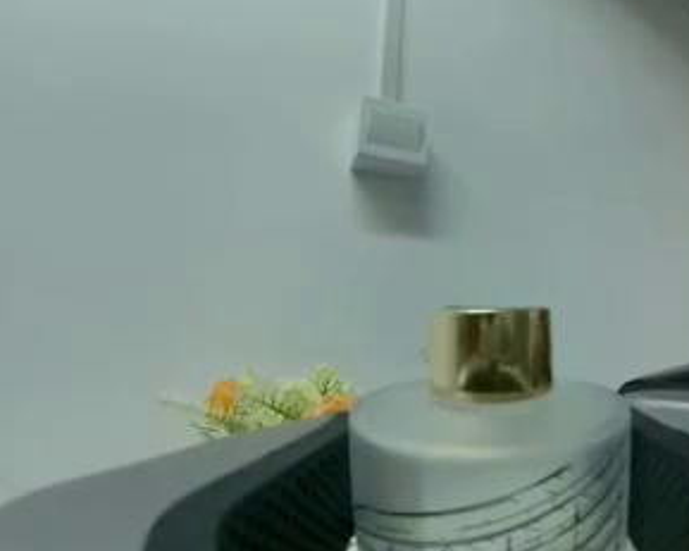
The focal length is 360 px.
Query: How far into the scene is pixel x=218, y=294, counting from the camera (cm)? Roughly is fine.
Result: 39
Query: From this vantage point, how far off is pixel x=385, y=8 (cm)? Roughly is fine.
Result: 49
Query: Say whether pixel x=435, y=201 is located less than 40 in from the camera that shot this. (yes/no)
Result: yes
